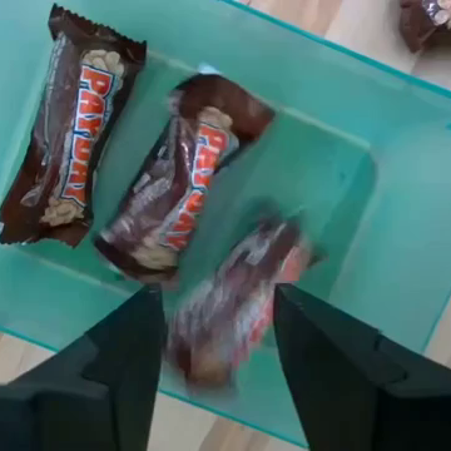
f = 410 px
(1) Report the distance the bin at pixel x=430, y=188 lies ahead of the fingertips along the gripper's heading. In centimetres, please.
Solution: The gripper's remaining advance to be level with the bin at pixel x=430, y=188 is 9.9 centimetres.
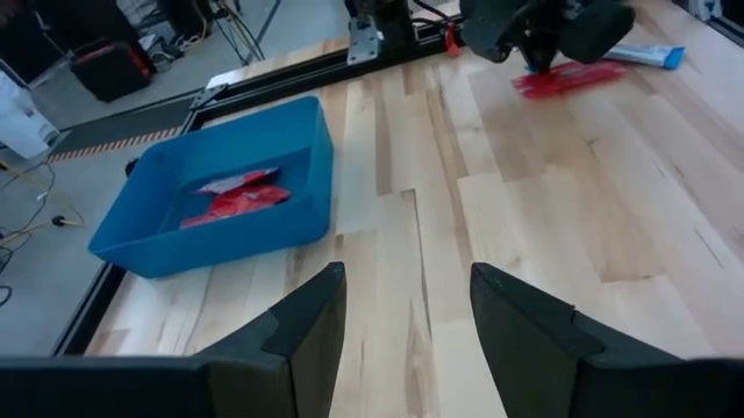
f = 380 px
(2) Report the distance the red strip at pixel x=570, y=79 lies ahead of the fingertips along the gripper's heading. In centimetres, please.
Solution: The gripper's remaining advance to be level with the red strip at pixel x=570, y=79 is 36.4 centimetres.
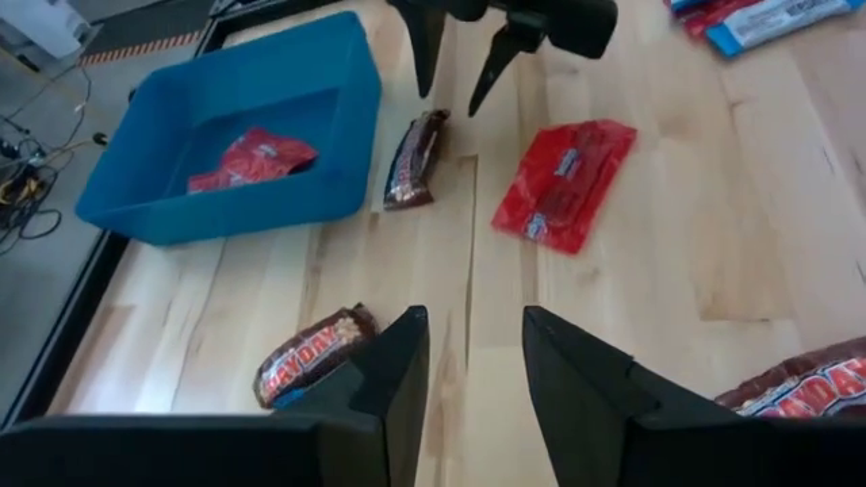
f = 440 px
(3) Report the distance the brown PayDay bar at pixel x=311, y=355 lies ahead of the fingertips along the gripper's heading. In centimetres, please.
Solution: The gripper's remaining advance to be level with the brown PayDay bar at pixel x=311, y=355 is 14.1 centimetres.
